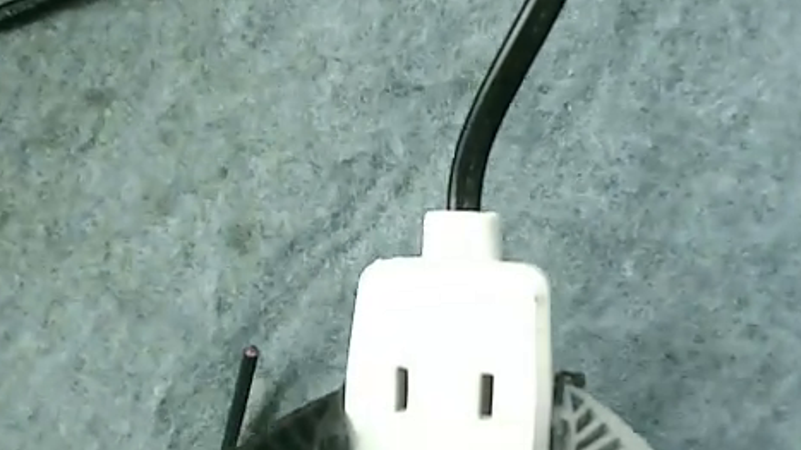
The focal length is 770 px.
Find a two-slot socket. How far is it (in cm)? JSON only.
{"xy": [403, 371], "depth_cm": 11.9}
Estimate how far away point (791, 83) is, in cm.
15.2
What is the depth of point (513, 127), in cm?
16.4
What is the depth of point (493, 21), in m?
0.163
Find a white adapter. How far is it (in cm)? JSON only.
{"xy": [448, 389], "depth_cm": 11.5}
